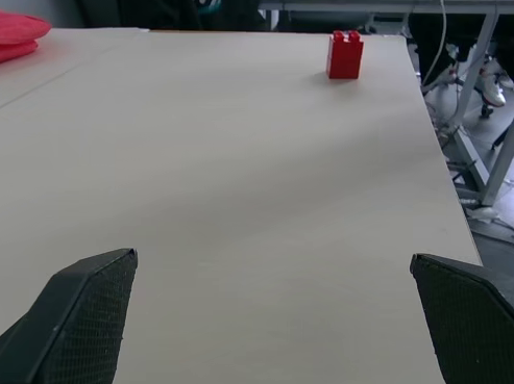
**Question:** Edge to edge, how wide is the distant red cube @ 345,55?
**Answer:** I'd put it at 0.036m.

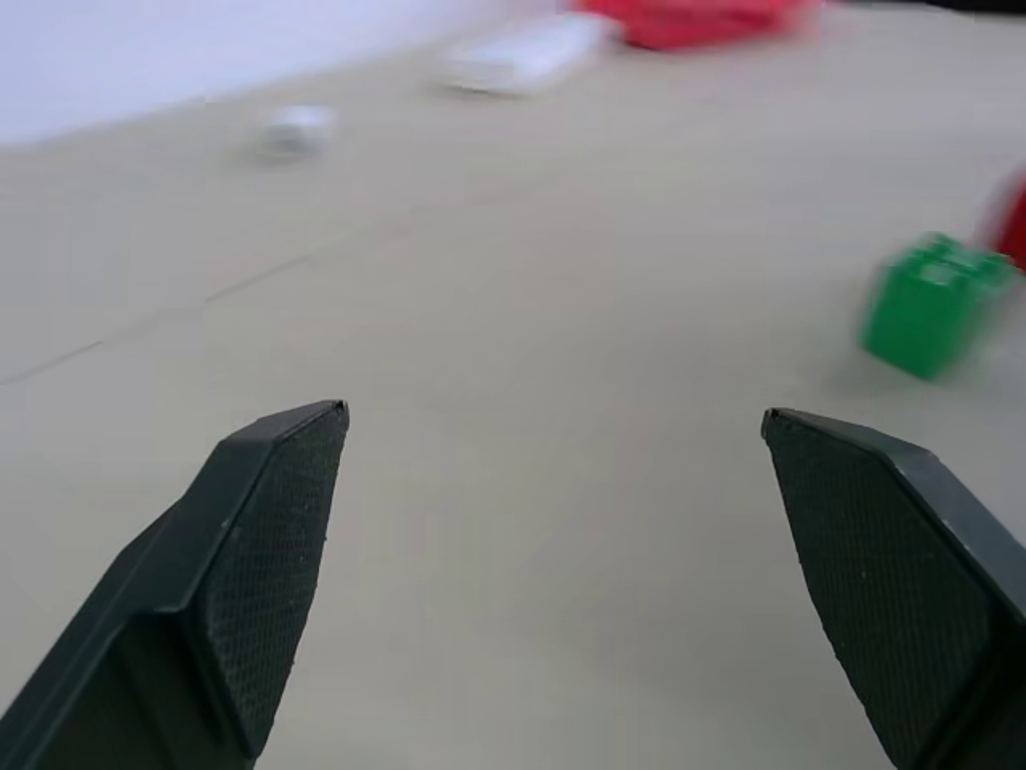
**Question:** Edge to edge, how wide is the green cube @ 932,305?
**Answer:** I'd put it at 0.041m.

